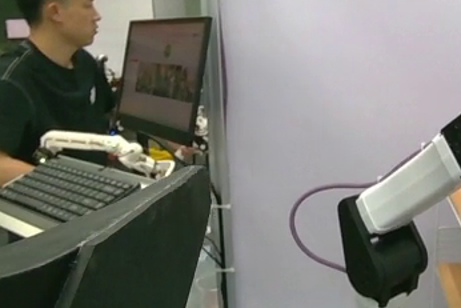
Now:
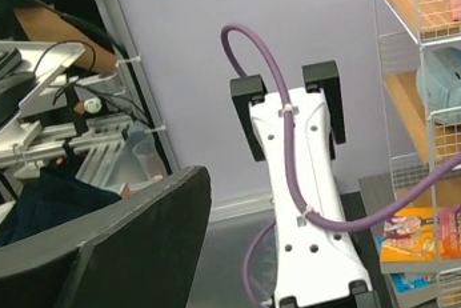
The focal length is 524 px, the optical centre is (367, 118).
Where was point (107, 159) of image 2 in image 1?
hidden
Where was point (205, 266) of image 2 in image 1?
out of view
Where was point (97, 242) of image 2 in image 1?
on the gripper
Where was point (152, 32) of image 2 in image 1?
[245, 186]
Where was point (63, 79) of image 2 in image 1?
hidden
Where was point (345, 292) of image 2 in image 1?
out of view
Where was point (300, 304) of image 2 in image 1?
out of view
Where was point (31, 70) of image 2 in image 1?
hidden
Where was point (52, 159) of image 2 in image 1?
hidden
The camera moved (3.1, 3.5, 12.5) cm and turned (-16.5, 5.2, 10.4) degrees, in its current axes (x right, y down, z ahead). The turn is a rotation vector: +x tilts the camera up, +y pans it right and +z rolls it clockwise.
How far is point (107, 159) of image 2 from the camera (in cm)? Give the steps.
Match in image 1: hidden, so can't triangulate
Estimated depth ≈ 124.7 cm
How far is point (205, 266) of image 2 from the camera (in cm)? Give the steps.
Match in image 1: out of view, so can't triangulate
Estimated depth ≈ 87.5 cm
